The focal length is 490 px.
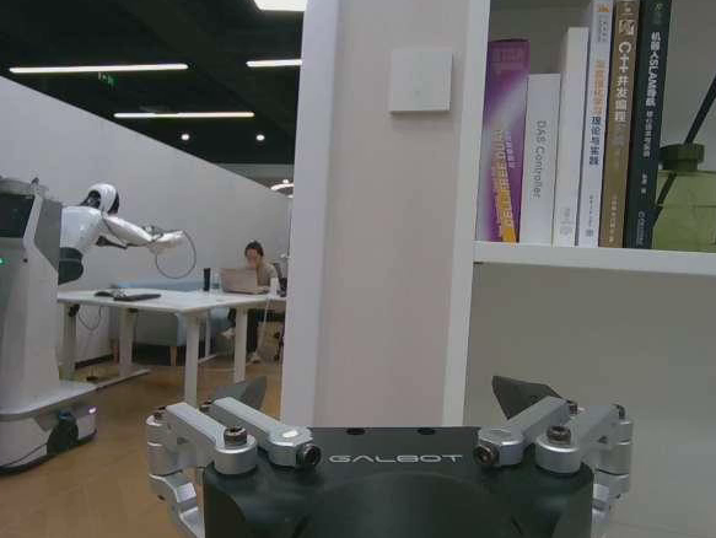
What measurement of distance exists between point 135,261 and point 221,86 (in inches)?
114.05

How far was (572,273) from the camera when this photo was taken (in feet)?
2.056

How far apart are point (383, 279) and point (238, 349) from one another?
3.062 meters

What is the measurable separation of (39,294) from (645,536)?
2.400 meters

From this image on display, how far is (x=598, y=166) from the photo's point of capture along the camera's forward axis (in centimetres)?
45.4

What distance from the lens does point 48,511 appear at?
5.969 feet

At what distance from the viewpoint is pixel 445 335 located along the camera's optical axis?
0.666 meters

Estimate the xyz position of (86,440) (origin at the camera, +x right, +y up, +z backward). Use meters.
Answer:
(-1.398, -0.883, -2.455)

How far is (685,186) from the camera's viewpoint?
491mm

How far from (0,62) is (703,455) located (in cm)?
737.7

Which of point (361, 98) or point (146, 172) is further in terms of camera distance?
point (146, 172)

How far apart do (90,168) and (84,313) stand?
1154 mm

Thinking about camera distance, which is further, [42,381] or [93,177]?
[93,177]

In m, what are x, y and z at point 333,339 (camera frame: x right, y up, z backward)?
(-0.037, -0.103, -0.706)

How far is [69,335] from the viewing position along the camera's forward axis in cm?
308.6

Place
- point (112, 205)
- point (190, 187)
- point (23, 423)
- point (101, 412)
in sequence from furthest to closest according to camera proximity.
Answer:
1. point (190, 187)
2. point (101, 412)
3. point (112, 205)
4. point (23, 423)

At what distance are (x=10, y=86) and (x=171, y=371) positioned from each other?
2316mm

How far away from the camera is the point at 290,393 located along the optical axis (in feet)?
2.305

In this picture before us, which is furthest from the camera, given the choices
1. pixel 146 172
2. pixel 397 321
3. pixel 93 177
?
pixel 146 172

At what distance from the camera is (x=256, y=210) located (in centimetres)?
597.0

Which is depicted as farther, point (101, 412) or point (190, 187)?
point (190, 187)

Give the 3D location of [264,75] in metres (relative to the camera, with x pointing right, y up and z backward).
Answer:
(-1.156, 2.385, -5.968)

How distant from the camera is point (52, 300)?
7.300 feet
